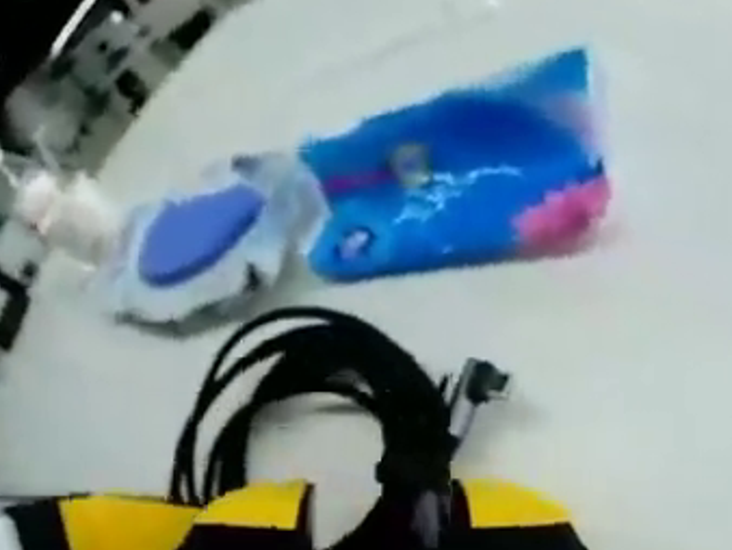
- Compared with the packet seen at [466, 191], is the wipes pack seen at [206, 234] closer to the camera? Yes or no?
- No
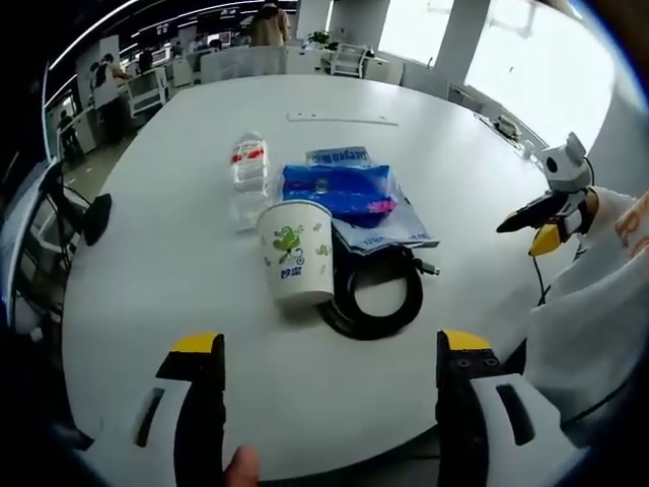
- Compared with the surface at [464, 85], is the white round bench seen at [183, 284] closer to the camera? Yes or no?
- Yes
